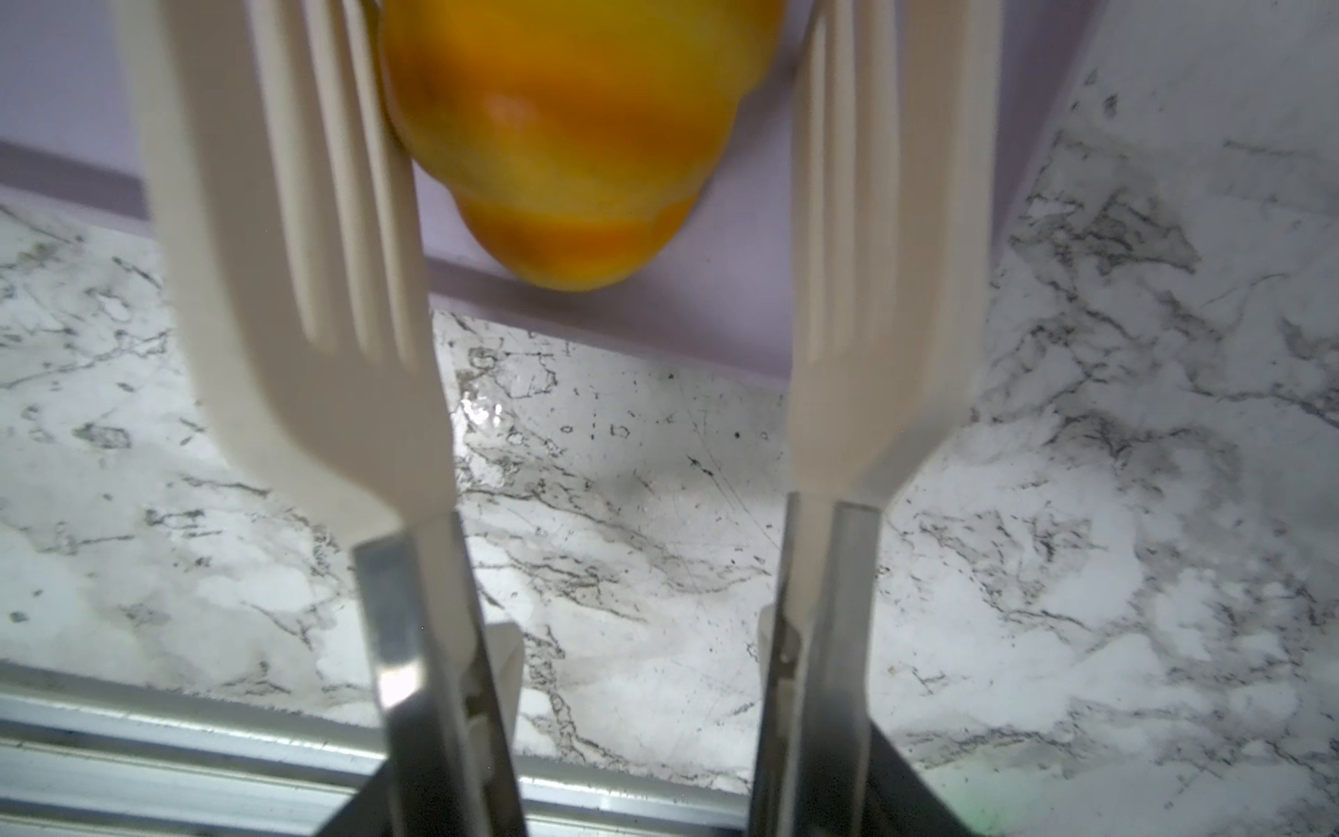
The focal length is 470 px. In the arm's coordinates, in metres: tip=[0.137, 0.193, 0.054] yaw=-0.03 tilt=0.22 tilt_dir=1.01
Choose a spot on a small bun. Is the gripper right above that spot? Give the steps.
Small bun: pixel (572, 138)
Where the gripper would land: (627, 542)
Gap right in the picture ≈ -0.010 m
Gap up in the picture ≈ 0.090 m
Picture right, in the arm's axes = (cos(yaw), sin(yaw)) = (cos(-0.03), sin(-0.03)) = (1.000, -0.030)
Picture up, in the arm's axes = (-sin(yaw), cos(yaw)) = (0.030, 1.000)
Move = gap right · picture right + gap up · picture up = -0.010 · (1.000, -0.030) + 0.090 · (0.030, 1.000) = (-0.007, 0.090) m
Goal = tip + move = (0.137, 0.193) + (-0.007, 0.090) = (0.130, 0.283) m
Distance to move = √((-0.007)² + 0.090²) = 0.090 m
Lined up (within 0.02 m)? 0.090 ≥ 0.02, so no
